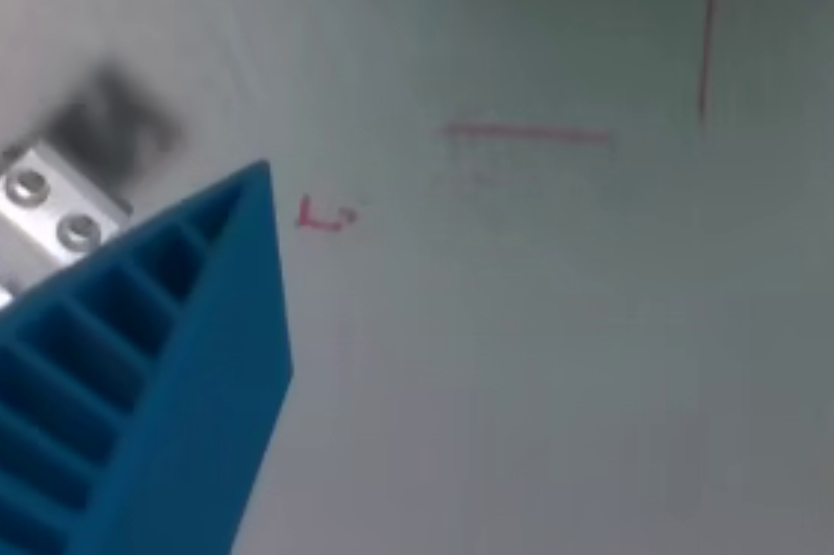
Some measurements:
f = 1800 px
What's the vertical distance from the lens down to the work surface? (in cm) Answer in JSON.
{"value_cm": 32}
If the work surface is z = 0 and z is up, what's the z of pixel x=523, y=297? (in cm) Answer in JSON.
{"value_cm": 0}
